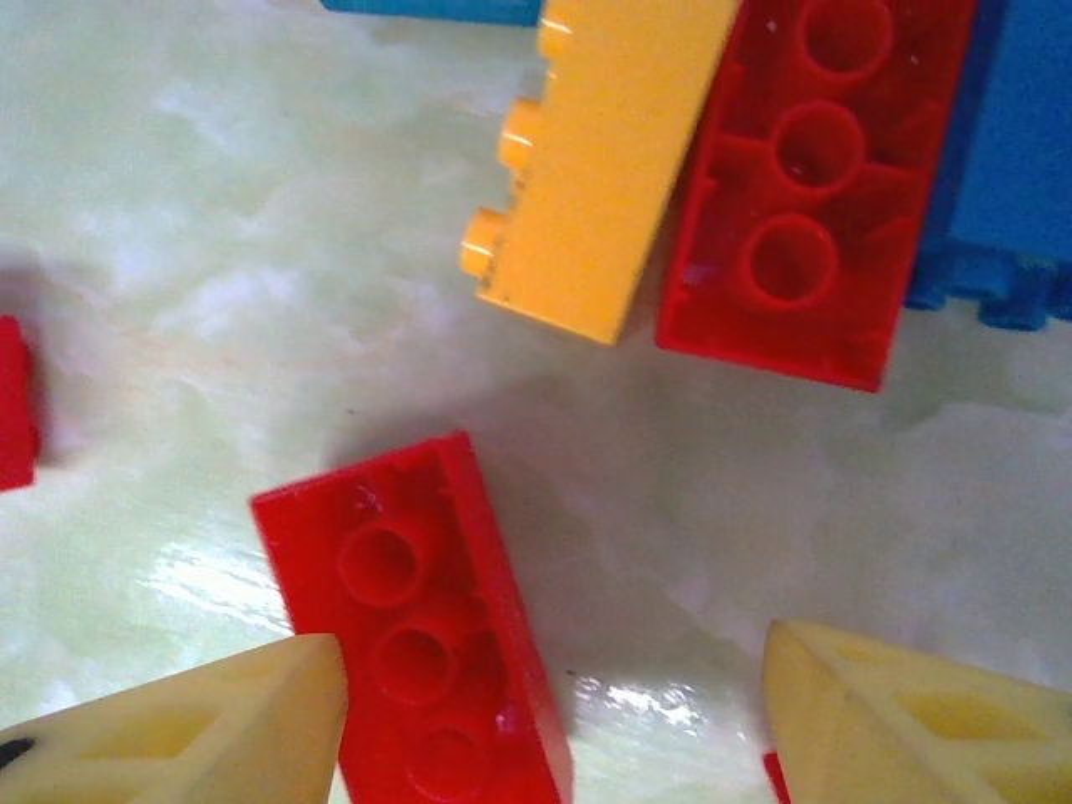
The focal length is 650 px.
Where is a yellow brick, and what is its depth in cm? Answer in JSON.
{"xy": [593, 158], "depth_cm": 8.3}
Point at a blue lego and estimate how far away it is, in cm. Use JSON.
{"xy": [995, 247], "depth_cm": 8.1}
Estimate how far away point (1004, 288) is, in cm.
8.6
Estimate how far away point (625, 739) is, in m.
0.120
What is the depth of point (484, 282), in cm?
8.5
